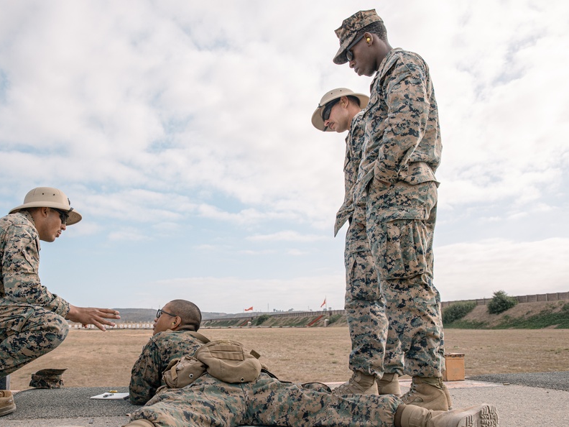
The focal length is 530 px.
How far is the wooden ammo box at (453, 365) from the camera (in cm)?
531.6
